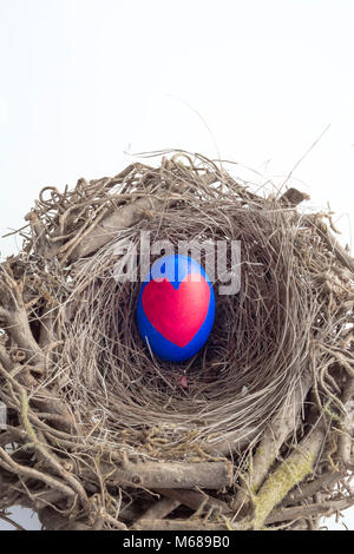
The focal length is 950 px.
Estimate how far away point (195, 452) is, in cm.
44.7
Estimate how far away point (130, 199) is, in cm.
51.7
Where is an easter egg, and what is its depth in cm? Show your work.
Location: (176, 308)
Edge pixels: (174, 361), (178, 255)
Apparent size = √((178 - 174)² + (361 - 255)²) = 106 px
Actual size ≈ 5.7 cm
Distance from the camera = focal length · actual size / apparent size = 950 · 5.7 / 106 = 51.1 cm
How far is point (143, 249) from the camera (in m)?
0.53
